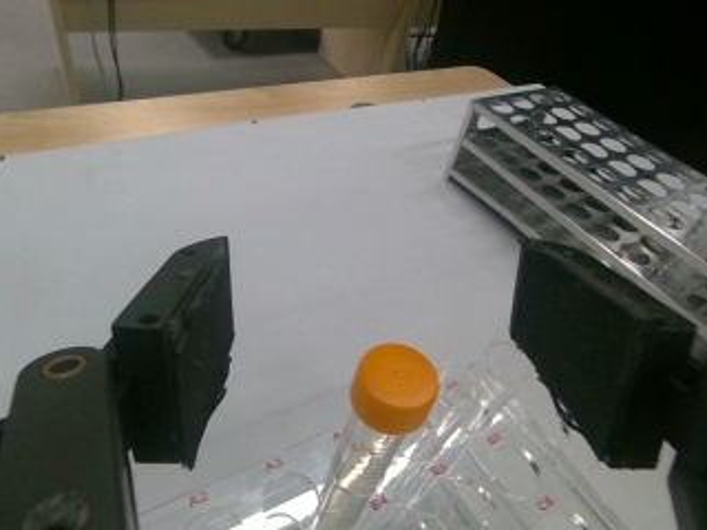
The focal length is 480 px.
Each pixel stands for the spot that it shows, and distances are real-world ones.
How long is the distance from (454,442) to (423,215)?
0.235m

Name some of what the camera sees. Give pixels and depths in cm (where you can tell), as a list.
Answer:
- metal rack (588,155): 33.6 cm
- orange-capped tube (383,427): 11.8 cm
- clear rack (476,473)

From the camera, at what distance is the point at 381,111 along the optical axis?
0.492 m

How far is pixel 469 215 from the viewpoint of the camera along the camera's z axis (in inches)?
15.29

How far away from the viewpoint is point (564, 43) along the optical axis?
118.8 cm

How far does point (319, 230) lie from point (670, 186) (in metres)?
0.234

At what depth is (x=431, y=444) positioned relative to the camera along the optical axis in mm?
163

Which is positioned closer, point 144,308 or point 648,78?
point 144,308

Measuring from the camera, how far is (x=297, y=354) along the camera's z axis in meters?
0.262

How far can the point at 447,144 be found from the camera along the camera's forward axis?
465 millimetres

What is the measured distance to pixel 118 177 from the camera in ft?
1.113

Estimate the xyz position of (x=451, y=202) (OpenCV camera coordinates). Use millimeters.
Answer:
(80, -51, 397)

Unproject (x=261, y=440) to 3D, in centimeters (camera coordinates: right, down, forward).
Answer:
(-4.3, 8.3, 22.3)

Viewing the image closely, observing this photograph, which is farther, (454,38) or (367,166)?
(454,38)

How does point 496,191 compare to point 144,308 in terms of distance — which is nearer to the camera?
point 144,308

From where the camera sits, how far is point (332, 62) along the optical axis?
225.1 centimetres

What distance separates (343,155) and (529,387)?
0.242m

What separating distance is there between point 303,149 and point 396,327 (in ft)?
0.651
